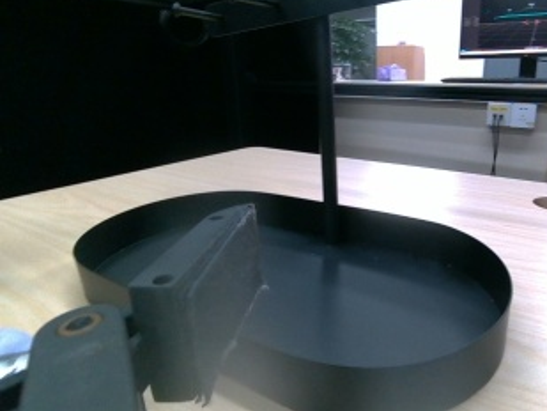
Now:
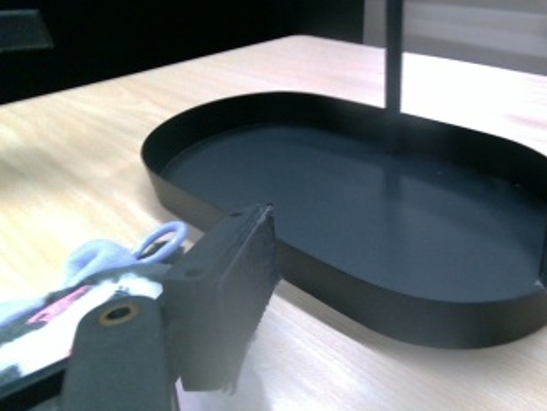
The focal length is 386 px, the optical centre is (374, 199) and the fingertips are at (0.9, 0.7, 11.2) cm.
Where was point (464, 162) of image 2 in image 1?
[400, 247]
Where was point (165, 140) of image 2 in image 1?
[102, 239]
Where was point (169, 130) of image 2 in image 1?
[107, 229]
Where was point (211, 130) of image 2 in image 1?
[153, 229]
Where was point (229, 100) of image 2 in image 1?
[173, 199]
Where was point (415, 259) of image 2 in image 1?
[349, 339]
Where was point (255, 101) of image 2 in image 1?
[200, 200]
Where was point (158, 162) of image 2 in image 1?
[93, 259]
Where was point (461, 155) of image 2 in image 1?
[396, 240]
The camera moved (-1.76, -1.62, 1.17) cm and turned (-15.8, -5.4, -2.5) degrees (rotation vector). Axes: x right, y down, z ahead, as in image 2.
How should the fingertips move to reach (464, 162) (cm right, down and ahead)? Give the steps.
Match in image 1: (400, 247)
Lens distortion: small
Without the rotation = (400, 247) rotated by (15.8, 5.4, 2.5) degrees = (437, 142)
Shift in x = 437 − 464 = -27 px
Pixels from centre = 437 − 374 = 63 px
Depth = (focal length × move right − pixels from centre × move ahead) ÷ shift = (386 × (-1.76) − 63 × 1.17) ÷ (-27) = (-679.36 − 73.71) ÷ (-27) = -753.07 ÷ (-27) = 27.9 cm
Right of the camera = (x − centre x) × depth ÷ focal length = (464 − 374) × 27.9 ÷ 386 = 6.5 cm
Down from the camera = (y − centre y) × depth ÷ focal length = (162 − 199) × 27.9 ÷ 386 = -2.7 cm
From the fingertips = (right, down, depth) − fingertips = (6.5, -2.7, 27.9) − (0.9, 0.7, 11.2) = (5.6, -3.4, 16.7) cm
Between the fingers? no
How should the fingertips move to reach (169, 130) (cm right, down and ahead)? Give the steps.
Match in image 1: (107, 229)
Lens distortion: small
Without the rotation = (107, 229) rotated by (15.8, 5.4, 2.5) degrees = (154, 112)
Shift in y = 112 − 130 = -18 px
Pixels from centre = 112 − 199 = -87 px
Depth = (focal length × move down − pixels from centre × move ahead) ÷ shift = (386 × (-1.62) − (-87) × 1.17) ÷ (-18) = (-625.32 − (-101.79)) ÷ (-18) = -523.53 ÷ (-18) = 29.1 cm
Right of the camera ≈ -15.6 cm
Down from the camera ≈ -5.3 cm
From the fingertips = (right, down, depth) − fingertips = (-15.6, -5.3, 29.1) − (0.9, 0.7, 11.2) = (-16.5, -6.0, 17.9) cm
Between the fingers? no
